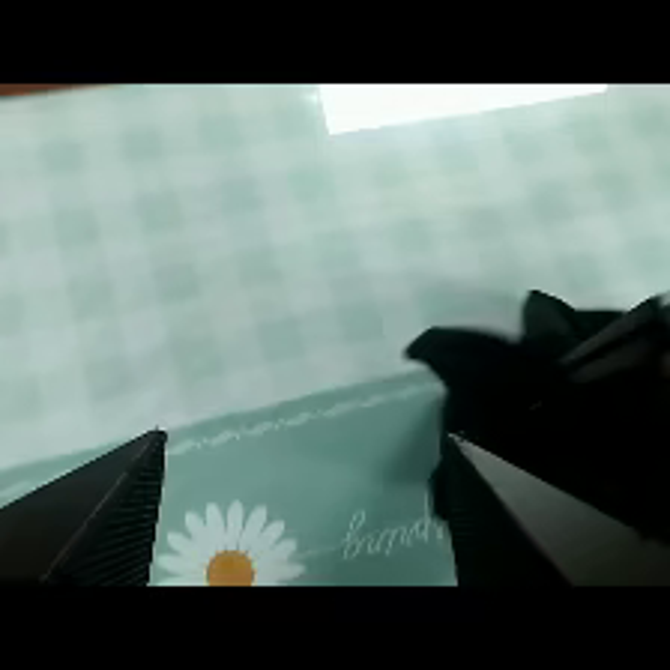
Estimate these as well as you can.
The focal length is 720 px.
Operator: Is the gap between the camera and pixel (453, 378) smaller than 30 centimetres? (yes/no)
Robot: No.
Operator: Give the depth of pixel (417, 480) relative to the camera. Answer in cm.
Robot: Close to 61.5 centimetres.
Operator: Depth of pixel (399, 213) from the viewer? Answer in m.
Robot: Depth: 0.695 metres.
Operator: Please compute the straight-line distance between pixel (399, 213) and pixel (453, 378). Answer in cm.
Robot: Estimated: 17.2 centimetres.
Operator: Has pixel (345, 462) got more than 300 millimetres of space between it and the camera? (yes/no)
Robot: Yes.
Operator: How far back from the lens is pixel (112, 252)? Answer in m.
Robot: Around 0.651 metres.
